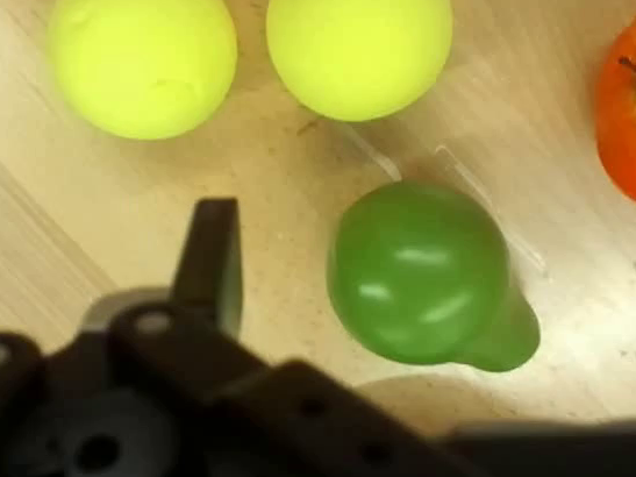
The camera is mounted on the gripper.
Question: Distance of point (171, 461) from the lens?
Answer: 111 millimetres

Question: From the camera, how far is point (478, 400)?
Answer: 349 millimetres

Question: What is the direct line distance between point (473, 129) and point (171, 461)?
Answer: 227 millimetres

